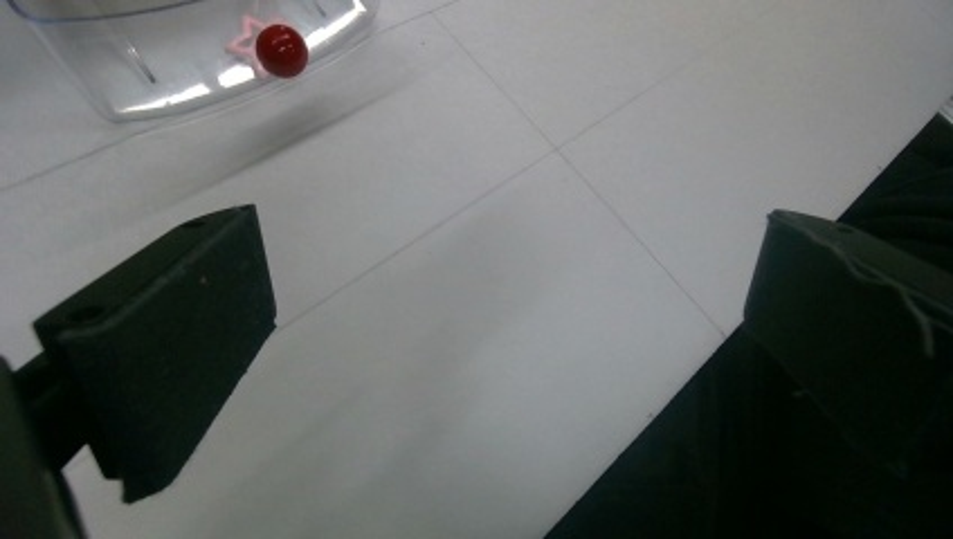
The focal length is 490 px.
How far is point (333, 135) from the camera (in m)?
0.197
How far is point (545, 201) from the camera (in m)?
0.207
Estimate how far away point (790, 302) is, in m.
0.077
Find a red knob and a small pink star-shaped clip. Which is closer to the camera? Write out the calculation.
Red knob: pixel (279, 43), depth ≈ 16.6 cm
Small pink star-shaped clip: pixel (239, 48), depth ≈ 20.3 cm
Comparison: 16.6 < 20.3
Closer to the camera: red knob
